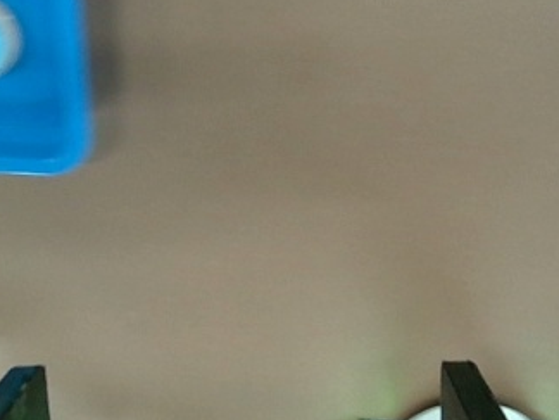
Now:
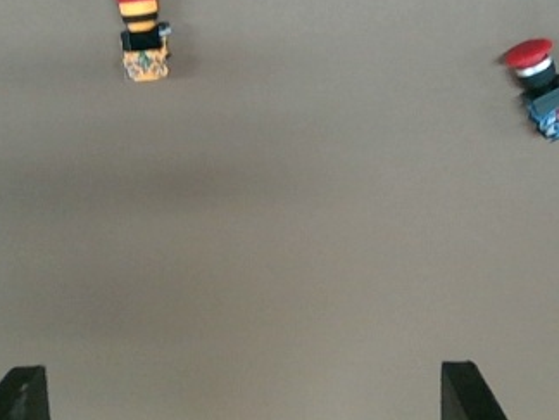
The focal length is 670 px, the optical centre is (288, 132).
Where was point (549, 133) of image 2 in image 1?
out of view
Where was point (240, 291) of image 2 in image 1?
[486, 117]
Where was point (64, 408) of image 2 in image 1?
[265, 249]
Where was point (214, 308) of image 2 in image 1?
[452, 137]
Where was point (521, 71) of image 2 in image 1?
out of view
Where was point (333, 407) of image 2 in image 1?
out of view
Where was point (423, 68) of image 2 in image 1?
out of view
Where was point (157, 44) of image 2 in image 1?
out of view
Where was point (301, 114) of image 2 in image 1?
out of view
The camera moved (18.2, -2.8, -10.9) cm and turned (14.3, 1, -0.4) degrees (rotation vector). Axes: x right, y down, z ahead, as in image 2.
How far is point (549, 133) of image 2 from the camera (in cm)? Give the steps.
Same point in image 1: out of view, so can't triangulate
Estimated depth: about 53.5 cm
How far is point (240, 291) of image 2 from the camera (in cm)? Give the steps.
Same point in image 1: (486, 117)
Lens distortion: small
Without the rotation = (486, 117) rotated by (-14.3, -1, 0.4) degrees = (478, 288)
Shift in x = 478 - 240 = 238 px
Pixels from centre = 478 - 288 = 190 px
Depth = (focal length * move right - pixels from centre * move ahead) / shift = (670 * 18.2 - 190 * (-10.9)) / 238 = (12194 - (-2071)) / 238 = 14265 / 238 = 59.9 cm
